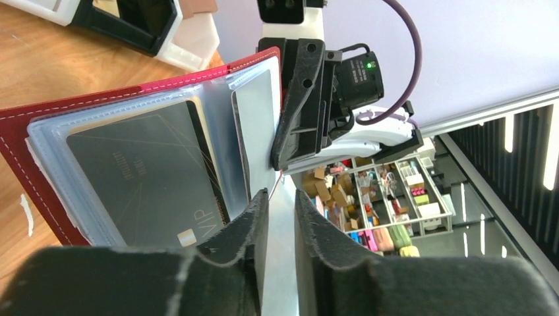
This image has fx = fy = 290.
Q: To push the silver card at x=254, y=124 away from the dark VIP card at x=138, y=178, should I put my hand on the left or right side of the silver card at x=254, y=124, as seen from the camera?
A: Left
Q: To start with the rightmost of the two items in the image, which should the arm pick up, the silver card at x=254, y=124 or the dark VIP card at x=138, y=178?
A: The silver card
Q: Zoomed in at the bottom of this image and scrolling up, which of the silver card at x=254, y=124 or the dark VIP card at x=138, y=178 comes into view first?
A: The dark VIP card
